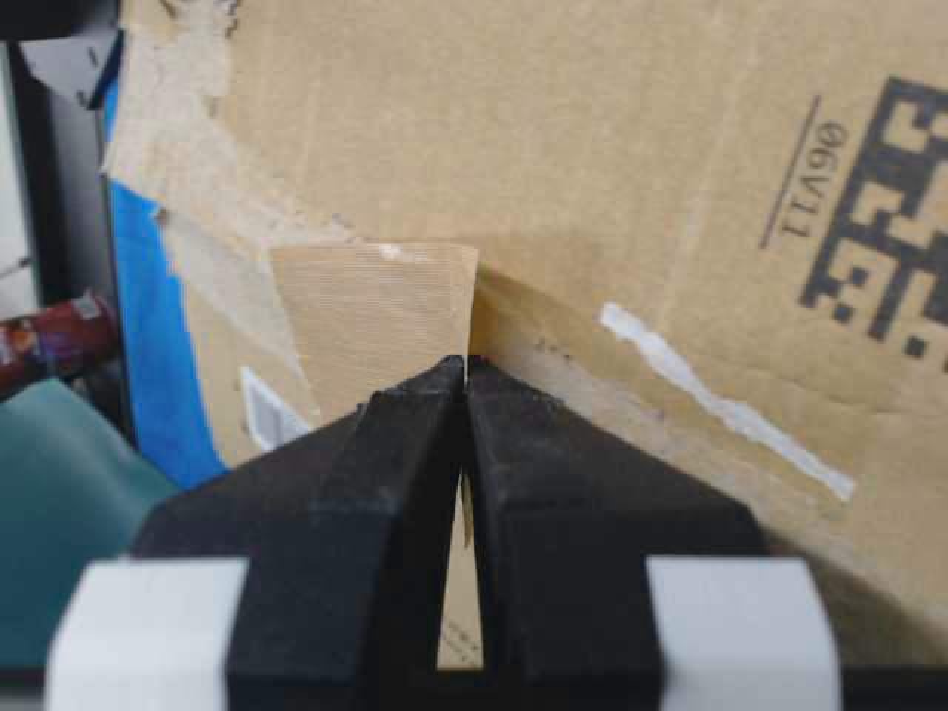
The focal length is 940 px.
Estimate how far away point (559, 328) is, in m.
0.16
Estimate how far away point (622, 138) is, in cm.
14.0
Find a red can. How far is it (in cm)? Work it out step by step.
Location: (67, 339)
Edge pixels: (41, 313), (63, 377)
Span in the image = √((63 - 41)² + (377 - 313)²) = 68 px
Actual span ≈ 4.8 cm
Distance from the camera = focal length · actual span / span in the image = 940 · 4.8 / 68 = 66.4 cm
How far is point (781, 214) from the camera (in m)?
0.12
